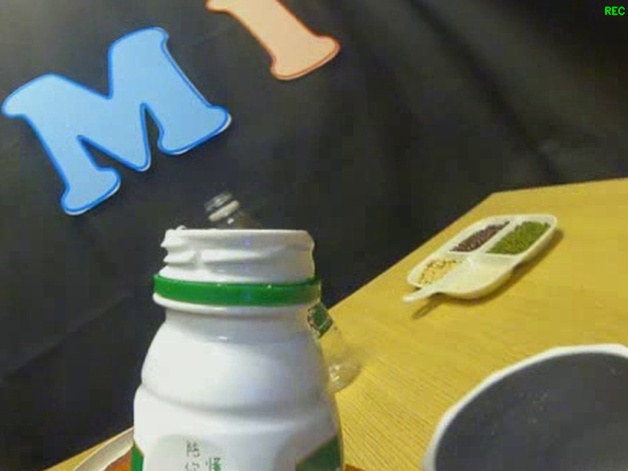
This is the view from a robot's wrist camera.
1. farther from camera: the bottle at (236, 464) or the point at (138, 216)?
the point at (138, 216)
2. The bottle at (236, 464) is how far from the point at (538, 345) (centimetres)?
26.8 cm
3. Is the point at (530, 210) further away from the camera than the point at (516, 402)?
yes
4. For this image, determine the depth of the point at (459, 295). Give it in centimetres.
42.8 cm
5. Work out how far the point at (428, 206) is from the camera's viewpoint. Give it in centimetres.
89.6 cm
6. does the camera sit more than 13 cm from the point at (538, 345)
yes
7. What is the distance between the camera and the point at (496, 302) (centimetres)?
38.8 cm
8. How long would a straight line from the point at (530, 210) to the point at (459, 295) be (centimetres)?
24.7 cm
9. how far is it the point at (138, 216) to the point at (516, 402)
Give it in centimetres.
68.6 cm
